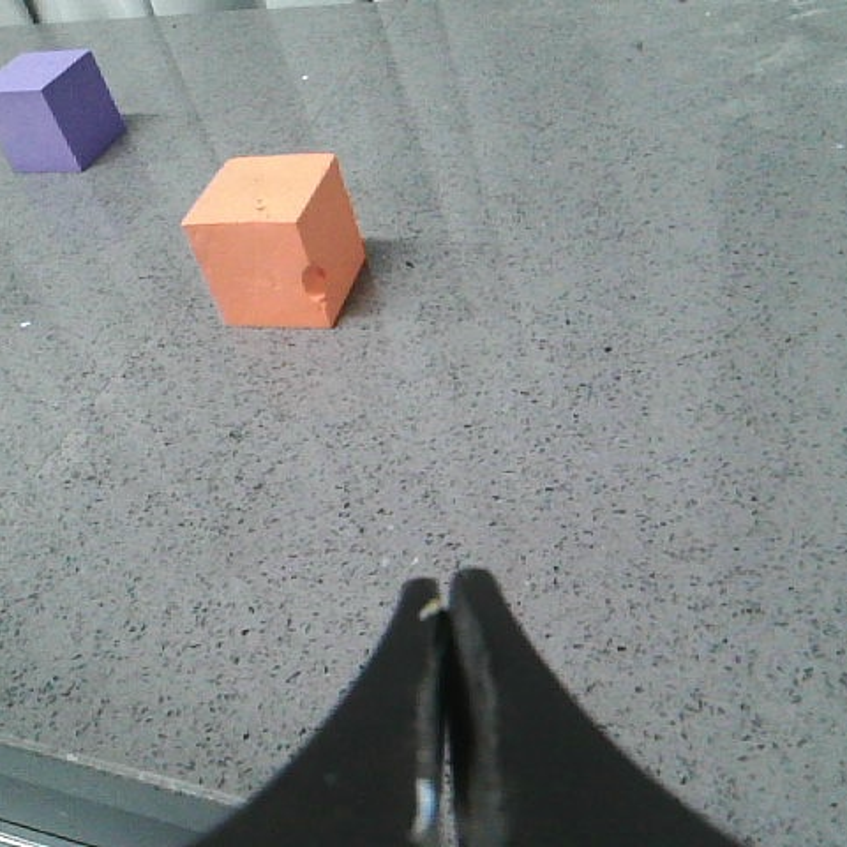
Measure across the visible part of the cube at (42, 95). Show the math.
Real size ≈ 9.0 cm
Edges: (20, 55), (84, 169)
Apparent size = √((84 − 20)² + (169 − 55)²) = 131 px
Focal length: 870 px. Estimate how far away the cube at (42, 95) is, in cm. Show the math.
Depth = focal length × real size / apparent size = 870 × 9.0 / 131 = 59.8 cm
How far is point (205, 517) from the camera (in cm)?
35.5
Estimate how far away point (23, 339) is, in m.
0.470
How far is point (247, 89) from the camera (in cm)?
65.4
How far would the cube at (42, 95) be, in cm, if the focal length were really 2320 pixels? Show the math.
Depth = focal length × real size / apparent size = 2320 × 9.0 / 131 = 159.4 cm
